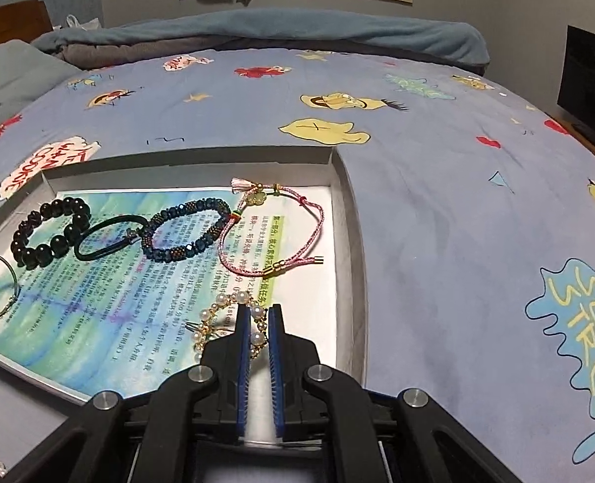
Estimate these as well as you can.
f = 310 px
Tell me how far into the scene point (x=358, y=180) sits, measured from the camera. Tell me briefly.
Close to 24.4 centimeters.
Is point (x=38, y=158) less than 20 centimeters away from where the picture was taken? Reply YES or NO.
NO
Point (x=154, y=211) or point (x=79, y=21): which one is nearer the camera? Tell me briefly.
Point (x=154, y=211), I think.
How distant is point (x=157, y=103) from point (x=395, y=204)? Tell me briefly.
Best guess: 44.1 centimeters.
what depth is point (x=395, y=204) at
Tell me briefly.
Somewhere near 22.2 centimeters.
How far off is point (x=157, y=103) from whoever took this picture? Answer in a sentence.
The camera is 45.0 centimeters from point (x=157, y=103).
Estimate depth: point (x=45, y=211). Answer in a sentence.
Point (x=45, y=211) sits about 21.2 centimeters away.
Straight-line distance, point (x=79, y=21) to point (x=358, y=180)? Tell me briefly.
Straight line: 227.8 centimeters.
